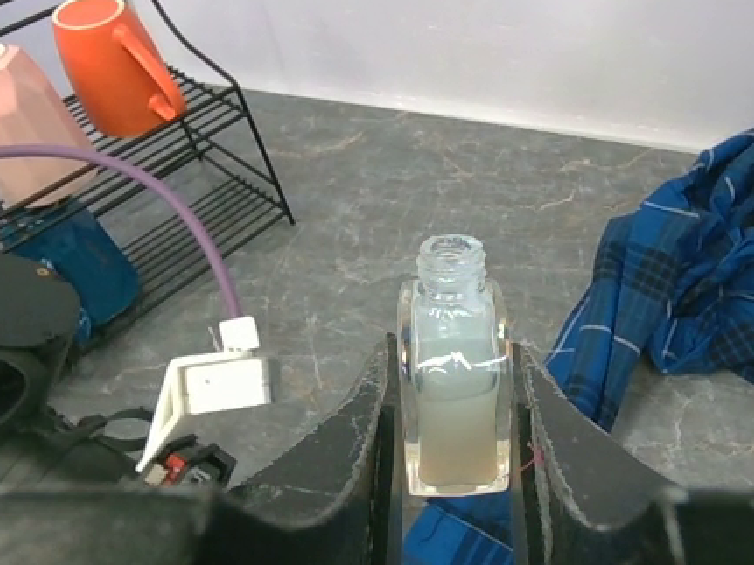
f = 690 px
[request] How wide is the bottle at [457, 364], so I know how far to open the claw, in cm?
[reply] about 1.9 cm
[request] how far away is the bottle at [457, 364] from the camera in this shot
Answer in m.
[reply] about 0.118 m
